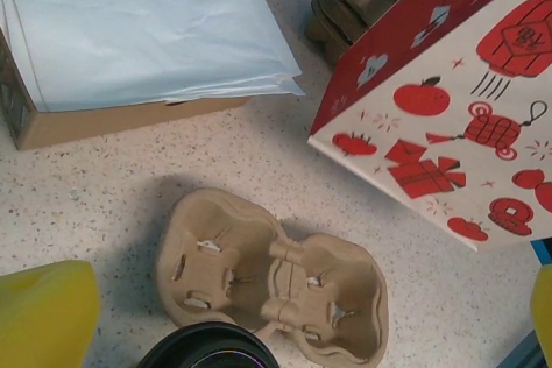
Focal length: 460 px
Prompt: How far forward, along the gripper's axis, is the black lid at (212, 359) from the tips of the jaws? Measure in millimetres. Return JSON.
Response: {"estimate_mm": 69}

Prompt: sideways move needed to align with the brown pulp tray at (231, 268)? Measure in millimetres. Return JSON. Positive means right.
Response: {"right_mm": -68}

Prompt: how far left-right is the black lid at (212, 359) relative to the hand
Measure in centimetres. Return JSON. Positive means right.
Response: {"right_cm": -4.7}

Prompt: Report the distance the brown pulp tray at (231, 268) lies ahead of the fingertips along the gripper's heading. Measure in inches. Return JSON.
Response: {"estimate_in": 8.1}

